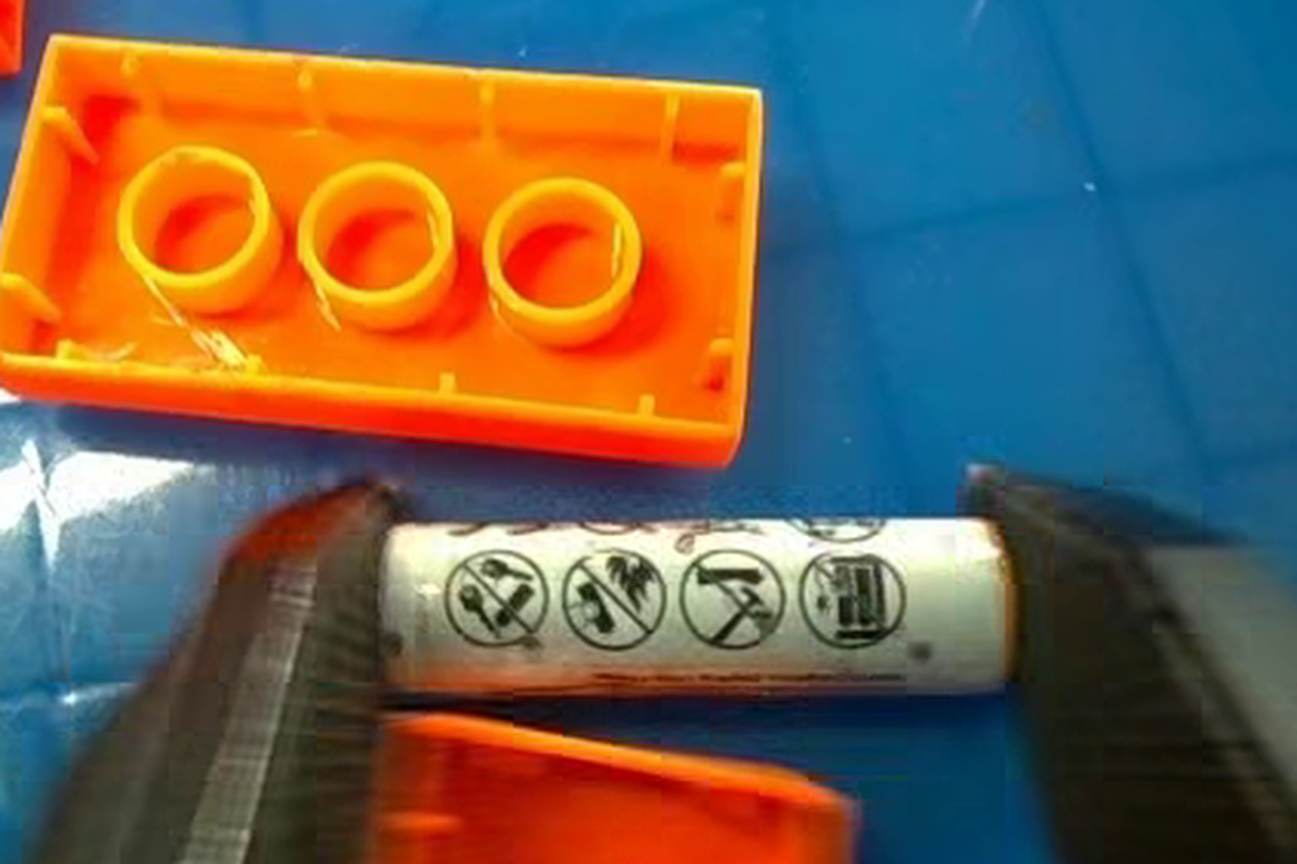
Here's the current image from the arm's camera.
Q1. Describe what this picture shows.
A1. Two dark gripper jaws are on either side of a white battery printed with round warning symbols, with orange plastic toy bricks around it on a shiny blue surface.

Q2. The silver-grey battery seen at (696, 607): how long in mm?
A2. around 48 mm

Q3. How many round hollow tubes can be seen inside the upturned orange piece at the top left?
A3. three

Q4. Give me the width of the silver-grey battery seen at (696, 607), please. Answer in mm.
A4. around 13 mm

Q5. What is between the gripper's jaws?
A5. a white battery

